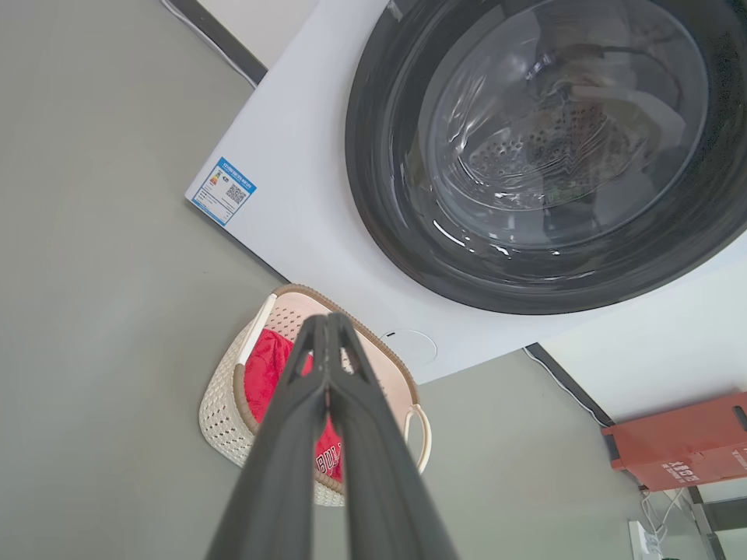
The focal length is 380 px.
The sticker at (227, 189) sits 631mm from the camera.
Side to side, the width of the sticker at (227, 189) is about 70mm.
Along the camera's viewing axis, the white washing machine at (493, 160) is 528mm out.
The actual distance between the sticker at (227, 189) and the white washing machine at (493, 160) is close to 412mm.
